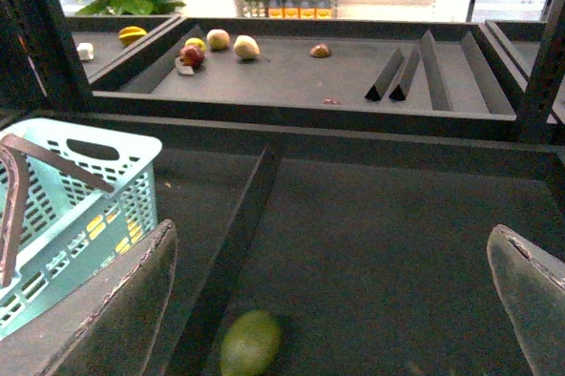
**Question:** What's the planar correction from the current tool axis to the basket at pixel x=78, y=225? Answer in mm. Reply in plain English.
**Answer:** To line the gripper up with the basket at pixel x=78, y=225 in its own frame, it should move 263mm to the left and 220mm down.

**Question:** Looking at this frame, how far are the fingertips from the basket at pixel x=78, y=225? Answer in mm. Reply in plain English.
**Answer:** The separation between the fingertips and the basket measures 427mm.

